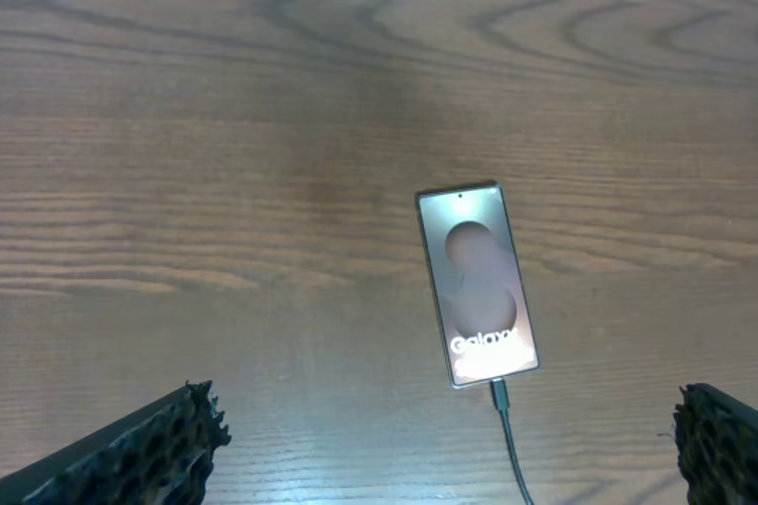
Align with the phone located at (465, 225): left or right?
Hmm, right.
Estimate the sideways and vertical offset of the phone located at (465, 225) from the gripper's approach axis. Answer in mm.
You'd move 25 mm to the right and 78 mm down.
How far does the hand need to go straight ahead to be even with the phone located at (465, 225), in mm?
The phone located at (465, 225) is 291 mm ahead.
